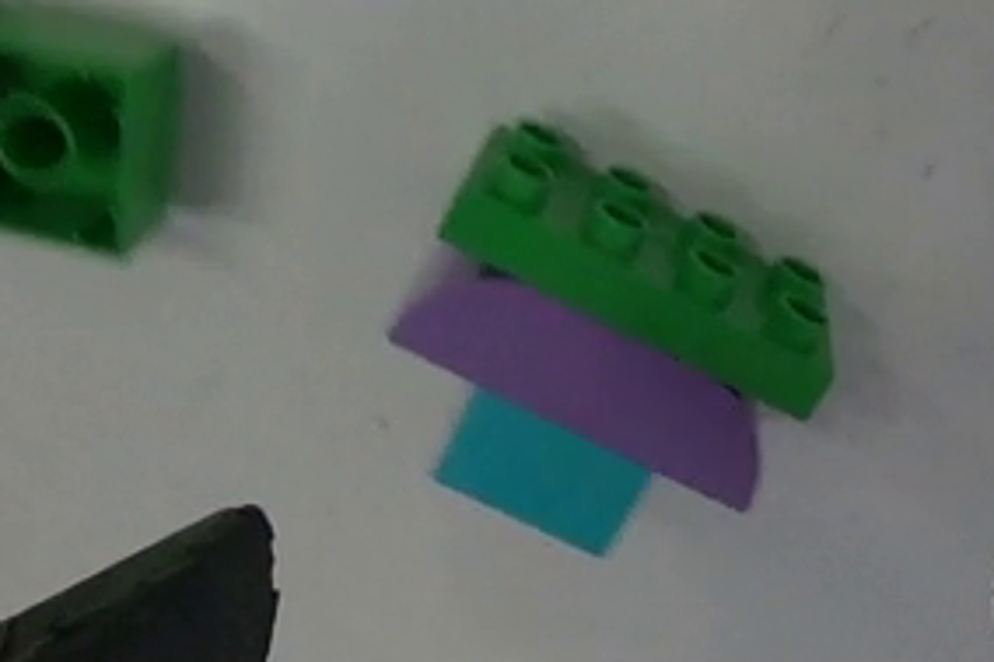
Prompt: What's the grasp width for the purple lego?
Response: 16 mm

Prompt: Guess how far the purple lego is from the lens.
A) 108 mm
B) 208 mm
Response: B) 208 mm

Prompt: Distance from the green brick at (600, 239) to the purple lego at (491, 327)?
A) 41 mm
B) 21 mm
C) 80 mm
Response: B) 21 mm

